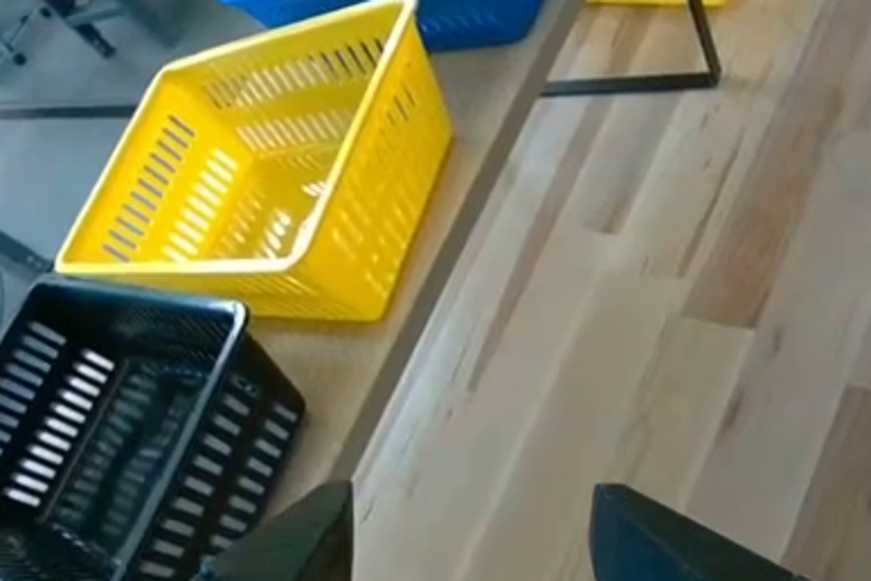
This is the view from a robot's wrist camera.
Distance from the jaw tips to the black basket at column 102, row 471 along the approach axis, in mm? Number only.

210

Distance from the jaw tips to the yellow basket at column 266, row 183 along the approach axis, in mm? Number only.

286

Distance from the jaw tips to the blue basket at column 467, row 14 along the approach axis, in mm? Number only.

236

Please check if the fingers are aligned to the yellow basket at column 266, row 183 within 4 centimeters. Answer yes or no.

No

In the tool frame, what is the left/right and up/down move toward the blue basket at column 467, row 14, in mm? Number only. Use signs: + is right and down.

(8, -99)

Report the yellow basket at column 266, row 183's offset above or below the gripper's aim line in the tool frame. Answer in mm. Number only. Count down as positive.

-29

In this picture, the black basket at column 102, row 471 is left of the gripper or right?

left

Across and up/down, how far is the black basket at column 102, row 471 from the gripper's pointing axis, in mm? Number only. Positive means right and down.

(-159, 96)

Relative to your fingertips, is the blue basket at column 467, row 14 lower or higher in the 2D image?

Higher

